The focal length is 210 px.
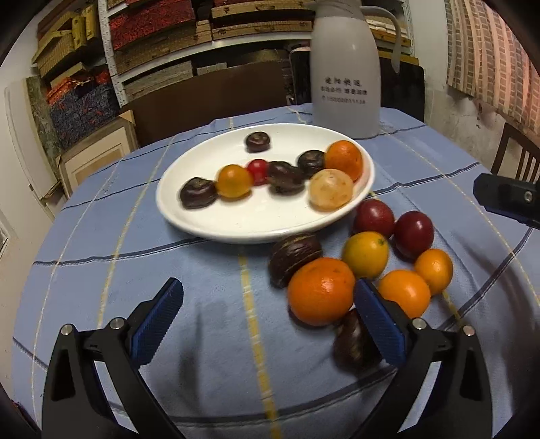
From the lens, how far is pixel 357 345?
93mm

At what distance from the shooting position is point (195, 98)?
0.879 m

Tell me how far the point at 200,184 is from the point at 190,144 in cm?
24.6

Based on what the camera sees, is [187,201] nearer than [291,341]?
No

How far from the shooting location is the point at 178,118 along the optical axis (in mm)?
914

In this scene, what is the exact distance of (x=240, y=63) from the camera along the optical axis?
884 millimetres

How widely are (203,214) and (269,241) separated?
94mm

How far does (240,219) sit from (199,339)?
12.0 cm

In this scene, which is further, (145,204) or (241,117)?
(241,117)

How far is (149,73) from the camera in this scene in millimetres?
774

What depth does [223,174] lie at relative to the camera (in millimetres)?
213

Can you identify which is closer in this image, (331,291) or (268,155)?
(331,291)

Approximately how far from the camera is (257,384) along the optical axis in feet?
0.338

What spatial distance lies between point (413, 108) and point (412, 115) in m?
0.056

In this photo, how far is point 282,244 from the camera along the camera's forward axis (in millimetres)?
138

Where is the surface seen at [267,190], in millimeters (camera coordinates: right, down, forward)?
(1, -36, 235)

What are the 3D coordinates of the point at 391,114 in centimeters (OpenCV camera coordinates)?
(32.0, -27.6, 41.1)

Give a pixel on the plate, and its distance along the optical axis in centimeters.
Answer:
(202,220), 20.7 centimeters
